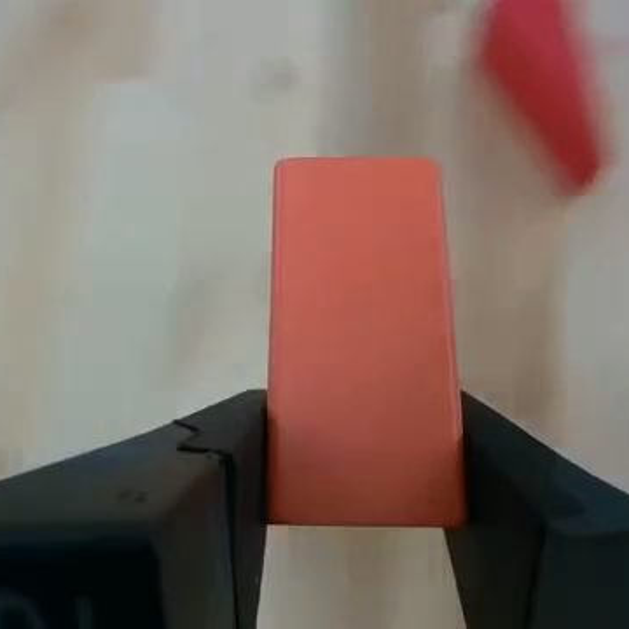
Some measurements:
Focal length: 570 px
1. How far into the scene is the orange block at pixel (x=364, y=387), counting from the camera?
~9.1 centimeters.
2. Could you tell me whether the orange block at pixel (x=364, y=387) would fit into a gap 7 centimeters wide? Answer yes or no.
Yes.
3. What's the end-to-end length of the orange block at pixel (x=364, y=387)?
~6.3 centimeters.
